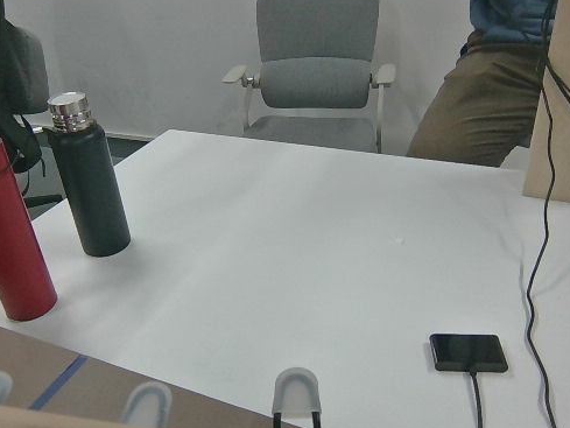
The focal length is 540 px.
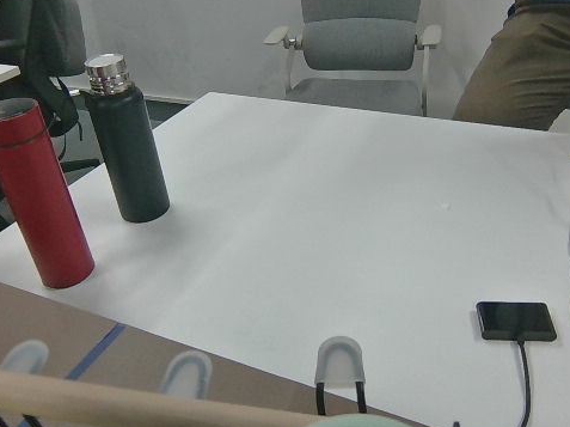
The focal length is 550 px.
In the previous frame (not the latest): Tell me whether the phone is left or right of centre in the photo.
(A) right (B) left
A

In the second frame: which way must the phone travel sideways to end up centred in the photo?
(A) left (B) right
A

